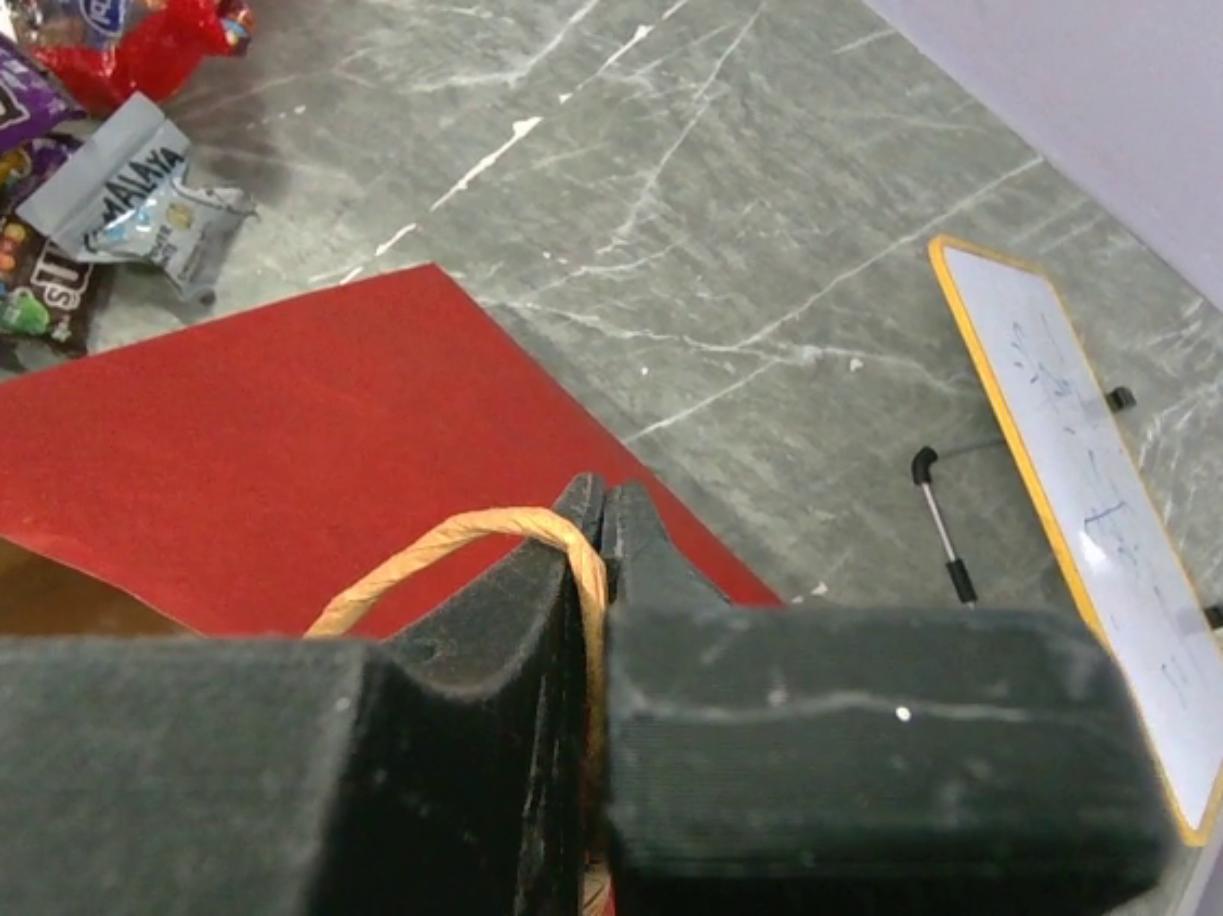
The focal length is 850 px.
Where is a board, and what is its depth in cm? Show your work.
Location: (1113, 548)
Edges: (975, 247), (1222, 786)
Size in pixels = √((1222 - 975)² + (786 - 247)²) = 593 px
Real size ≈ 29.9 cm
Depth = focal length × real size / size in pixels = 850 × 29.9 / 593 = 42.9 cm
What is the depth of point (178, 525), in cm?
20.6
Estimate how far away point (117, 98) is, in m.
0.46
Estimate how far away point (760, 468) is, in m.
0.51
